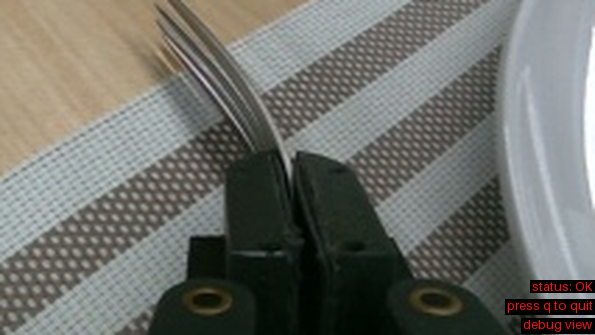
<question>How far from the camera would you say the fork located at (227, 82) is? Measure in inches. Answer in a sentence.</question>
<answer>The fork located at (227, 82) is at a depth of 4.5 in.</answer>
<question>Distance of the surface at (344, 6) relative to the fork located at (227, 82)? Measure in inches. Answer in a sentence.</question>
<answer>Between the fork located at (227, 82) and the surface at (344, 6), the distance is 1.9 in.</answer>
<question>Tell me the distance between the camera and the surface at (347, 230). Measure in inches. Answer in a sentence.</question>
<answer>Looking through the camera, the surface at (347, 230) is about 3.0 in away.</answer>
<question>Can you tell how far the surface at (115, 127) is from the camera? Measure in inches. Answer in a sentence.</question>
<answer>The surface at (115, 127) has a depth from the camera of 4.7 in.</answer>
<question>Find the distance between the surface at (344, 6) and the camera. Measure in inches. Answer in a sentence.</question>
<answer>In camera coordinates, the surface at (344, 6) has a depth of 5.9 in.</answer>
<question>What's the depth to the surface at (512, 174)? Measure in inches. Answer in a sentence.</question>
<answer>The estimated depth of the surface at (512, 174) from the camera is 4.6 in.</answer>
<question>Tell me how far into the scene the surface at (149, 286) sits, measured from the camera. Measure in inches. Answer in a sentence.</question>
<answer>The camera is separated from the surface at (149, 286) by 4.3 in.</answer>
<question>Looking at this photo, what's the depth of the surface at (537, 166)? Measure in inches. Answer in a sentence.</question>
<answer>The camera sees the surface at (537, 166) at a depth of 4.9 in.</answer>
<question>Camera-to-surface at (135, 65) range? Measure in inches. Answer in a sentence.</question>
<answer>The estimated depth of the surface at (135, 65) from the camera is 5.0 in.</answer>
